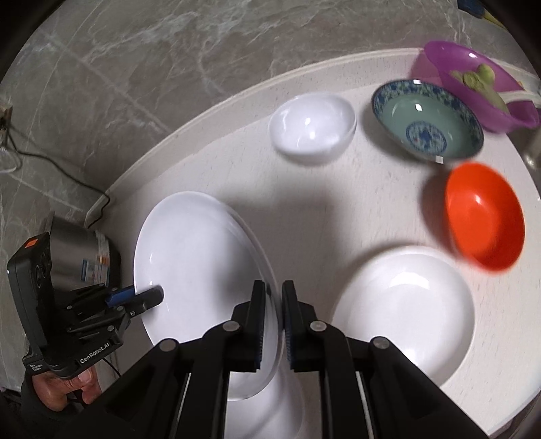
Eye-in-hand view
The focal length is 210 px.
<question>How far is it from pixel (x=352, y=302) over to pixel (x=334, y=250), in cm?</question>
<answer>My estimate is 5.8 cm.</answer>
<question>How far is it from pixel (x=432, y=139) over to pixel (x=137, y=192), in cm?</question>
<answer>My estimate is 59.5 cm.</answer>
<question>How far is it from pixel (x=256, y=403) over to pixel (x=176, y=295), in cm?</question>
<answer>My estimate is 16.0 cm.</answer>
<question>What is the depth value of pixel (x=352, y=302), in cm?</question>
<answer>The depth is 18.5 cm.</answer>
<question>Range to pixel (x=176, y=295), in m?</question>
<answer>Around 0.191 m.</answer>
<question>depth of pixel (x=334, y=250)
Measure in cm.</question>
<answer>21.1 cm.</answer>
